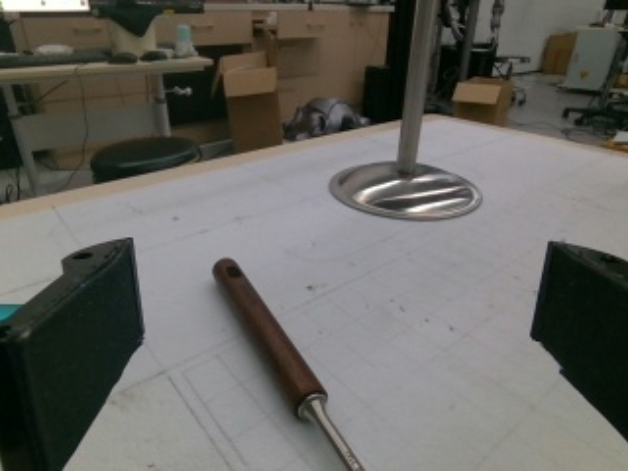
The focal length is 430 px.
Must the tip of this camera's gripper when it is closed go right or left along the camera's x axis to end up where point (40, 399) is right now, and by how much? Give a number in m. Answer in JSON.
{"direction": "left", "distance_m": 0.042}

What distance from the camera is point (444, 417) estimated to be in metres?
0.192

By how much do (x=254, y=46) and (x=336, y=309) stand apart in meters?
2.652

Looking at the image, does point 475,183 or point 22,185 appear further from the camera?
point 22,185

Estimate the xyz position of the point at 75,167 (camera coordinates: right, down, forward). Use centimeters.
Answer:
(-110.3, -31.3, 190.1)

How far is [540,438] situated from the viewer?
18.4cm

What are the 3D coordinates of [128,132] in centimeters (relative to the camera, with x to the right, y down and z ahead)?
(-83.4, -46.3, 186.2)

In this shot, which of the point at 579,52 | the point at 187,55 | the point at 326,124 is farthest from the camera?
the point at 579,52

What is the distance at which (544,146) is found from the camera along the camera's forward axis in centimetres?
58.3

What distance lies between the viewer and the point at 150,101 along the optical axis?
6.105ft

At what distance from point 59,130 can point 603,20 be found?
4.514m

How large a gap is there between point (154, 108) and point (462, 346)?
1.896m

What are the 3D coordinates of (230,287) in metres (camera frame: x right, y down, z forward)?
(-0.049, 0.031, 0.249)

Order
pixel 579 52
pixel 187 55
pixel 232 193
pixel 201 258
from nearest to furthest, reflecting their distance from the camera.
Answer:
pixel 201 258, pixel 232 193, pixel 187 55, pixel 579 52

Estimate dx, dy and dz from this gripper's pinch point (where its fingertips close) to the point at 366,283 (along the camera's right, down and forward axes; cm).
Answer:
(2.9, 2.5, 16.9)

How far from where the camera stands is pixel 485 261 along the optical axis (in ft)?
1.022

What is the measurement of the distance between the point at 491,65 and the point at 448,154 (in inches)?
142.86

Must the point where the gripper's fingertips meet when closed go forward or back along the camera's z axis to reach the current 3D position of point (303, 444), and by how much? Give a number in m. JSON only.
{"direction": "forward", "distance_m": 0.063}

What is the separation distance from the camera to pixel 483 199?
0.417m

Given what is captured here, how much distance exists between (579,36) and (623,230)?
4.681 meters

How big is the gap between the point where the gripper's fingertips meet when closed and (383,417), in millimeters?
111

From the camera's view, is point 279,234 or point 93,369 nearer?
point 93,369

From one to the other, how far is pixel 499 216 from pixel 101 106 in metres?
1.894

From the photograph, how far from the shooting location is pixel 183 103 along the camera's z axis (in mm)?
2517

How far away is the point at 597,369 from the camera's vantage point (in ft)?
0.265

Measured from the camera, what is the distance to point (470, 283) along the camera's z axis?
28.5 cm
